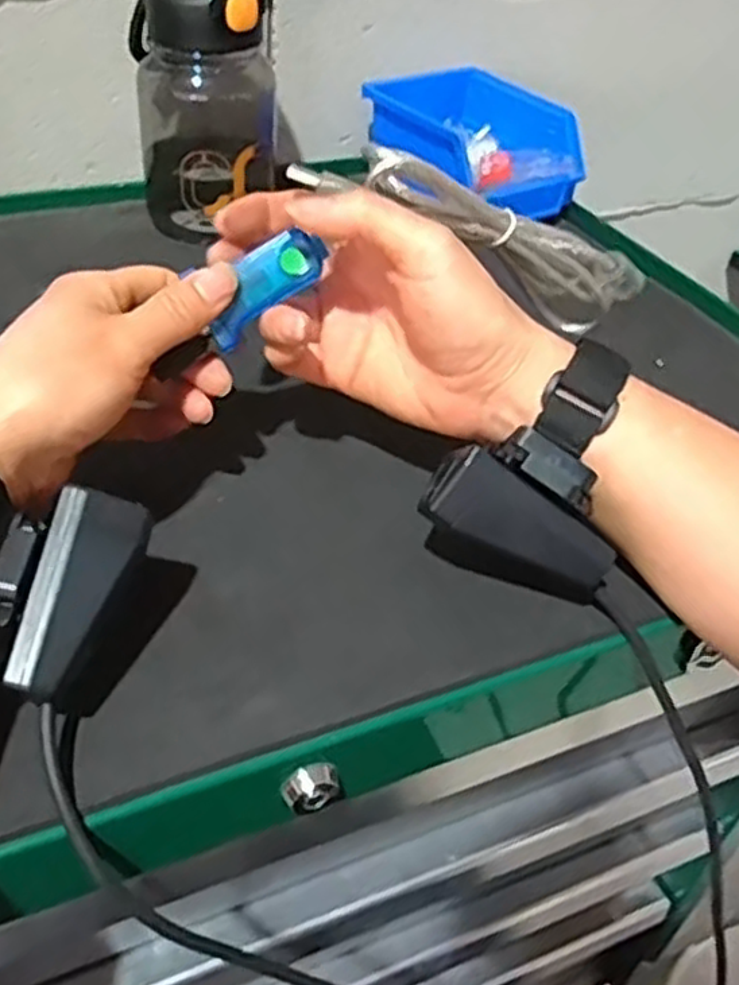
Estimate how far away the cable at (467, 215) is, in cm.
37.2
